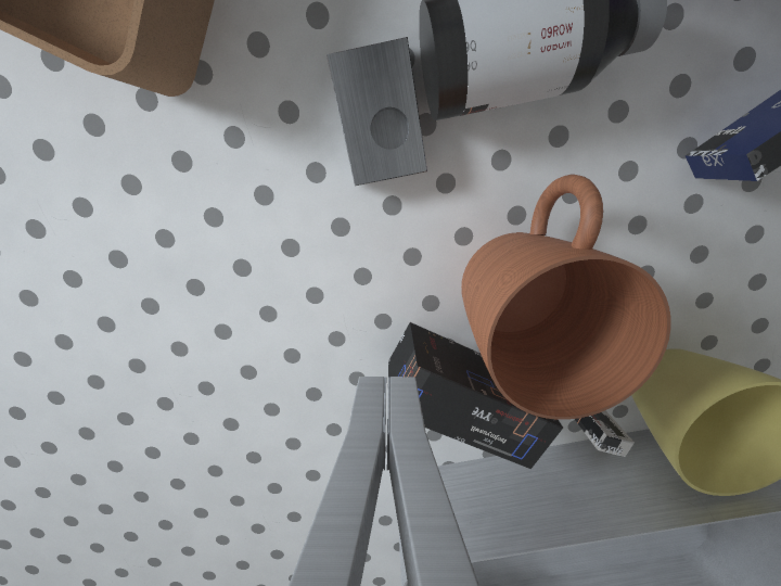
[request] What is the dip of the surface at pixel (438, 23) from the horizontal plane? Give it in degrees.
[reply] 23
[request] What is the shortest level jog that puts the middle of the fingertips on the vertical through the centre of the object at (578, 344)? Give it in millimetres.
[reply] 97
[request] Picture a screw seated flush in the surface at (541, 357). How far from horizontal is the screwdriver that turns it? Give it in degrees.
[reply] 5
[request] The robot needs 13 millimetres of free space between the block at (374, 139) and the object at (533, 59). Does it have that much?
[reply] No
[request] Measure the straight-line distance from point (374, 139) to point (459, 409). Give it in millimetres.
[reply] 180
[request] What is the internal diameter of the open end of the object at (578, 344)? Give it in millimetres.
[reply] 89
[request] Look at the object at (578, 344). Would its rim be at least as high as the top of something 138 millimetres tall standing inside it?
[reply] No
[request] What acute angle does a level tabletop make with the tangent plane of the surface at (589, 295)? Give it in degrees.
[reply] 85
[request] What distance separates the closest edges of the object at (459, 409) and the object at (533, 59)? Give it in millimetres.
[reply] 140
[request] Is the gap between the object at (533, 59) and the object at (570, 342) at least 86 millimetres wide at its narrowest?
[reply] No
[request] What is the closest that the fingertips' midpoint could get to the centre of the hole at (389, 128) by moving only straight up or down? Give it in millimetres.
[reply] 103
